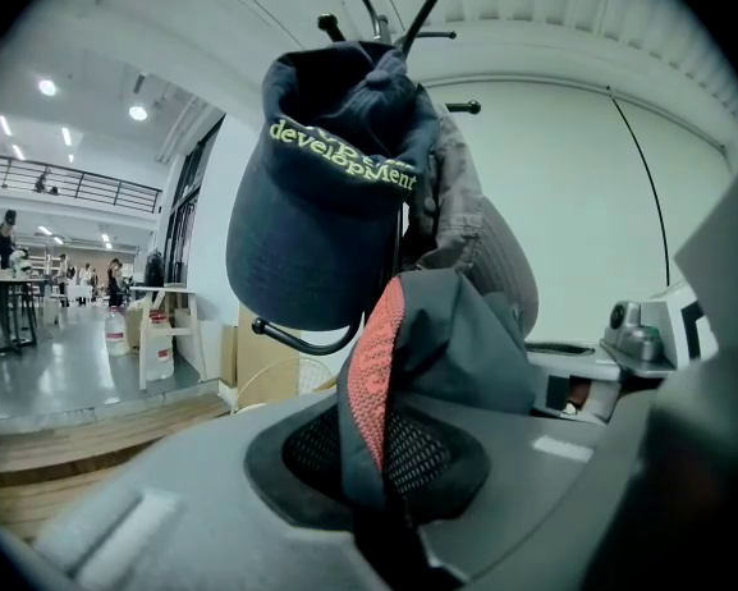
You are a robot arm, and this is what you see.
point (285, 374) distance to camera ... 104.9 cm
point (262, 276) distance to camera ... 10.2 cm
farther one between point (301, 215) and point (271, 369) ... Point (271, 369)
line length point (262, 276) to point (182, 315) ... 203.1 cm
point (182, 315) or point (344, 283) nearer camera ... Point (344, 283)
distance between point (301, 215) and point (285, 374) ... 117.9 cm
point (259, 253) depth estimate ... 9.9 cm
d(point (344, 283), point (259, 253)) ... 5.3 cm
